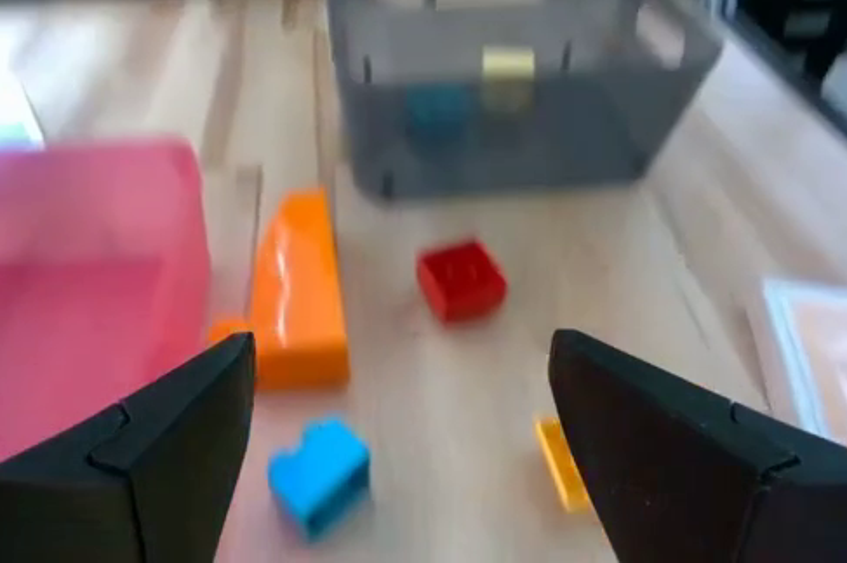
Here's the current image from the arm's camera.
1. Picture a shutter sliding down over the image from the top. Which gets covered first: the small blue brick @ [319, 475] or the orange wedge-shaped brick @ [294, 322]?
Options: the orange wedge-shaped brick | the small blue brick
the orange wedge-shaped brick
2. Sliding a ruler held flat across the picture from its top edge downward, which of the small blue brick @ [319, 475] or the orange wedge-shaped brick @ [294, 322] does the ruler reach first?
Options: the small blue brick | the orange wedge-shaped brick
the orange wedge-shaped brick
